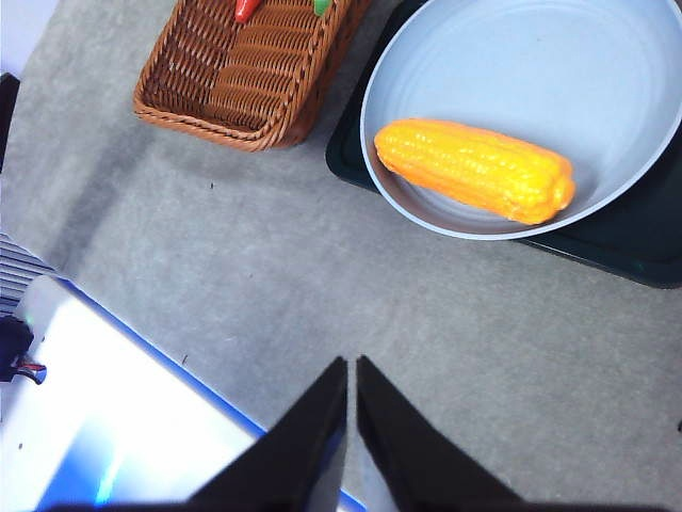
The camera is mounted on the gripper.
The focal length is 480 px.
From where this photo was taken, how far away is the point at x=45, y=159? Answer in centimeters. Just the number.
61
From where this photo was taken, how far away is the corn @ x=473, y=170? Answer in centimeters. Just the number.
28
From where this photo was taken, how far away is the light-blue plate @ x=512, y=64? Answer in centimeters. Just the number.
34
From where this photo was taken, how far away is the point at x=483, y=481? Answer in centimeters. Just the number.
7
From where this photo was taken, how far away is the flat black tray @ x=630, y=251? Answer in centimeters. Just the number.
27
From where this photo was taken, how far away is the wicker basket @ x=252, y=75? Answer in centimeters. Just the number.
46
